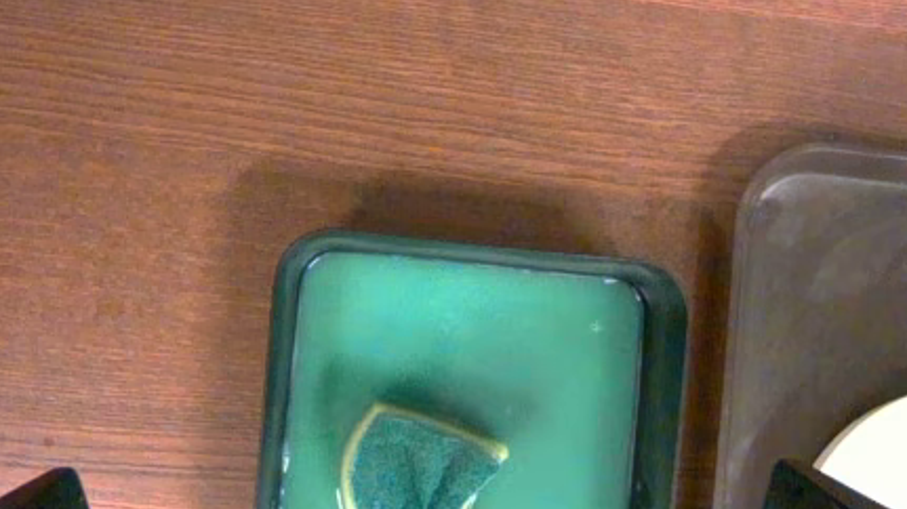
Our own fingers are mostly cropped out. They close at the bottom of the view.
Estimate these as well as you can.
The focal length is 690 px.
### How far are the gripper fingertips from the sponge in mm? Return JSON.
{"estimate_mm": 229}

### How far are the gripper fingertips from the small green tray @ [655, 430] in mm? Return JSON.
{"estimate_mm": 266}

